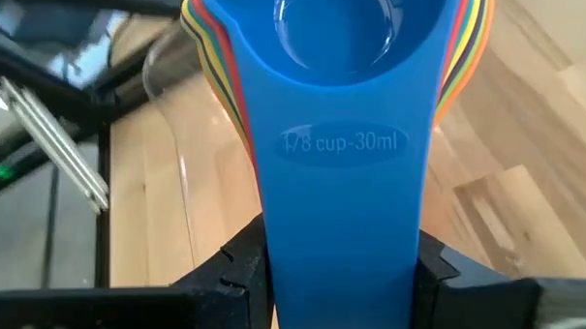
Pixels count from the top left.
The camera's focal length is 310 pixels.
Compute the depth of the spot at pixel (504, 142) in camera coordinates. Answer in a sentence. It's roughly 20 centimeters from the lens.
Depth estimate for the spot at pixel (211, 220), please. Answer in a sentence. Its depth is about 28 centimeters.
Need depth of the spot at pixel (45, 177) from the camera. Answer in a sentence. It's roughly 43 centimeters from the lens.
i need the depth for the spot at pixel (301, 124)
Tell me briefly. 7 centimeters, roughly.
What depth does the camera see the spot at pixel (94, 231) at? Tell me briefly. Roughly 34 centimeters from the viewpoint.
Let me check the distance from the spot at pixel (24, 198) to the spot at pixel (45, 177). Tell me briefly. 4 centimeters
